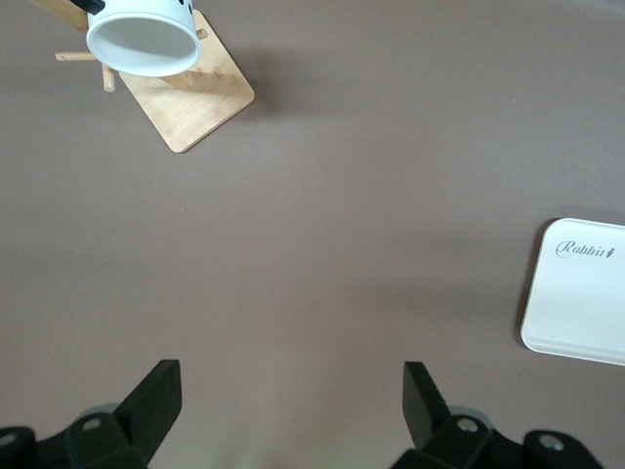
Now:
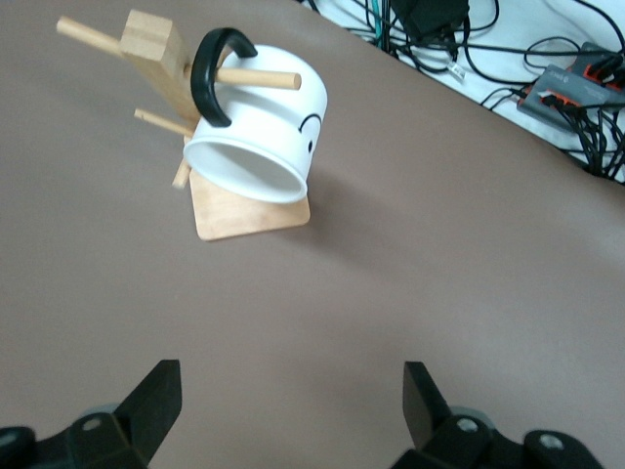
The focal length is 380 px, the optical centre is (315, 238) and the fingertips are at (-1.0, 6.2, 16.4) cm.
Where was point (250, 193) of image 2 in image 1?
[167, 72]
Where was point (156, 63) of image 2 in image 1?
out of view
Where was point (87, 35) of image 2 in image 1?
out of view
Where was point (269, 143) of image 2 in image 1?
[139, 5]
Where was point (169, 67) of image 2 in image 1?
out of view
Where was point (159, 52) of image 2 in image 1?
out of view
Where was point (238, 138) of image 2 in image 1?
[115, 11]
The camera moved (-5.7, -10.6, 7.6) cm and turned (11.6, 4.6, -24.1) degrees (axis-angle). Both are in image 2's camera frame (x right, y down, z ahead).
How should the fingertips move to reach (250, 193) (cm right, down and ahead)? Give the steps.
Match in image 1: (167, 72)
Lens distortion: small
Corrected for the turn = (167, 72) rotated by (-11.6, -4.6, 24.1) degrees = (207, 104)
Disparity in y = 104 - 193 = -89 px
Pixels from centre = 104 - 238 = -134 px
Depth = (focal length * move down - pixels from centre * move ahead) / disparity = (380 * (-10.6) - (-134) * 7.6) / (-89) = (-4028 - (-1018.4)) / (-89) = -3009.6 / (-89) = 33.8 cm
Right of the camera = (x - centre x) * depth / focal length = (250 - 315) * 33.8 / 380 = -5.8 cm
Down from the camera = (y - centre y) * depth / focal length = (193 - 238) * 33.8 / 380 = -4.0 cm
Offset = (right, down, depth) - fingertips = (-5.8, -4.0, 33.8) - (-1.0, 6.2, 16.4) = (-4.8, -10.2, 17.4) cm
Between the fingers? no
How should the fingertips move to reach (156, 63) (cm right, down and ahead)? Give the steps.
Match in image 1: out of view, so can't triangulate
Depth by eye ~ 21.1 cm
Right of the camera ~ -8.9 cm
Down from the camera ~ -9.9 cm
Offset = (right, down, depth) - fingertips = (-8.9, -9.9, 21.1) - (-1.0, 6.2, 16.4) = (-7.9, -16.1, 4.7) cm
Between the fingers? no
